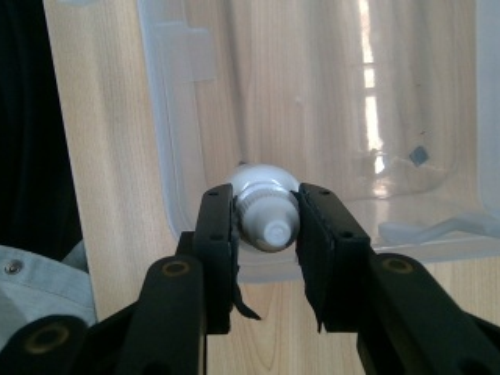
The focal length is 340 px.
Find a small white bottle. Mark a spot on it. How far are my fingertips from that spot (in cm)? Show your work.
Where the fingertips would meet: pixel (265, 213), depth ≈ 11.2 cm
Small white bottle: pixel (264, 203), depth ≈ 9.6 cm
Forward = object depth − fingertip depth = 9.6 − 11.2 = -1.6 cm
Right of the fingertips ≈ -0.1 cm
Down from the fingertips ≈ -0.4 cm
Distance = √(forward² + right² + down²) = √((-1.6)² + (-0.1)² + (-0.4)²) = 1.7 cm
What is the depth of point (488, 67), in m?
0.225
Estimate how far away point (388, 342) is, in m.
0.064
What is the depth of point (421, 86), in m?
0.225
